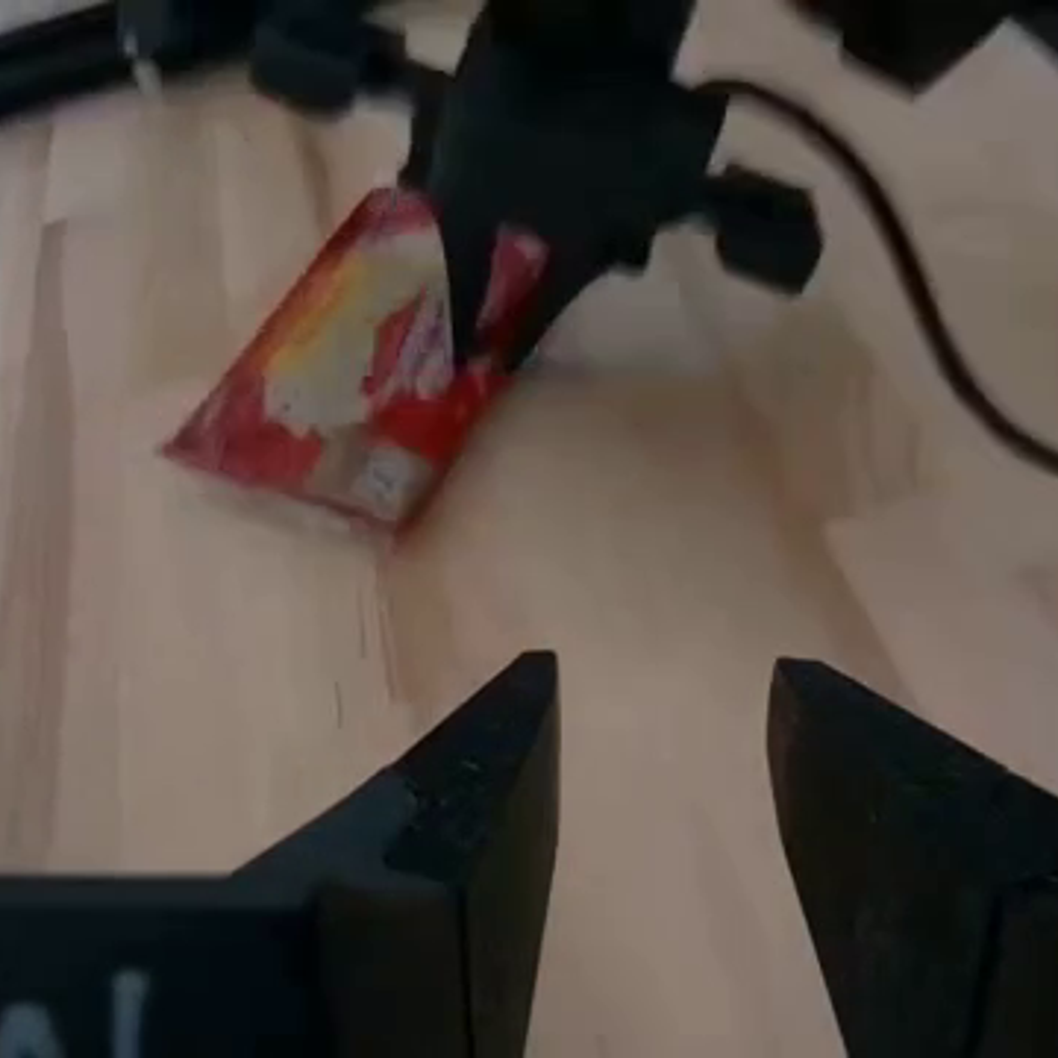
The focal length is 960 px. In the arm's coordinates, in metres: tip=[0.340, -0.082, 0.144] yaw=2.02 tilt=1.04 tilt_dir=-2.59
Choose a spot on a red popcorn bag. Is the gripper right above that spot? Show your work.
Red popcorn bag: pixel (339, 412)
Spot straight below the gripper: (747, 1016)
Error right in the image ≈ -0.121 m
Error up in the image ≈ 0.189 m
Image right, in the arm's axes = (cos(yaw), sin(yaw)) = (cos(2.02), sin(2.02)) = (-0.434, 0.901)
Image up, in the arm's axes = (-sin(yaw), cos(yaw)) = (-0.901, -0.434)
Move = error right × image right + error up × image up = -0.121 × (-0.434, 0.901) + 0.189 × (-0.901, -0.434) = (-0.118, -0.191) m
Goal = tip + move = (0.340, -0.082) + (-0.118, -0.191) = (0.222, -0.273) m
Distance to move = √((-0.118)² + (-0.191)²) = 0.225 m
Lined up (within 0.02 m)? 0.225 ≥ 0.02, so no
